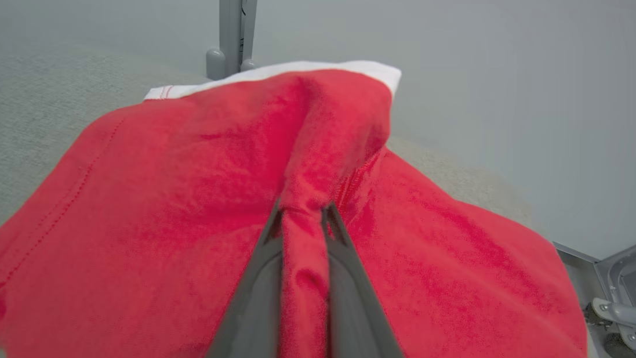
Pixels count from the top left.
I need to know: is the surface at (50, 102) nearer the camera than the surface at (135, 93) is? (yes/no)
yes
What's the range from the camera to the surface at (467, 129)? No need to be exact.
I'd say 587 mm.
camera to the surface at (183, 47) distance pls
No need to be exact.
The camera is 548 mm from the surface at (183, 47).
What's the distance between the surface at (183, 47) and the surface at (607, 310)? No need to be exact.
roughly 1018 mm
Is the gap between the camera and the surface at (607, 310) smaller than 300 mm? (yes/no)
no
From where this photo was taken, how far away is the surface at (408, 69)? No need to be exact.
About 517 mm.
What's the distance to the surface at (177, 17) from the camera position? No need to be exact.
Around 509 mm.
